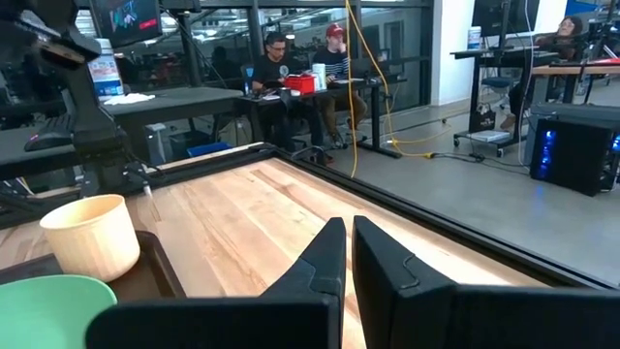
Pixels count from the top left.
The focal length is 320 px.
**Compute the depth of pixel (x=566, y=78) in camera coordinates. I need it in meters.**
About 2.627 meters from the camera.

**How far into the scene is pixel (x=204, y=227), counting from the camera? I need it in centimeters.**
It's about 51.4 centimeters away.

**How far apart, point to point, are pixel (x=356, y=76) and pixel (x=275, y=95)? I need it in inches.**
Around 36.6 inches, point to point.

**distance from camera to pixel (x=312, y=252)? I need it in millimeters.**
Maybe 76 millimeters.

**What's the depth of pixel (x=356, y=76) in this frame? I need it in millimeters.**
Looks like 3018 millimeters.

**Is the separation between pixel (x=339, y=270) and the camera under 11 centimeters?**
yep

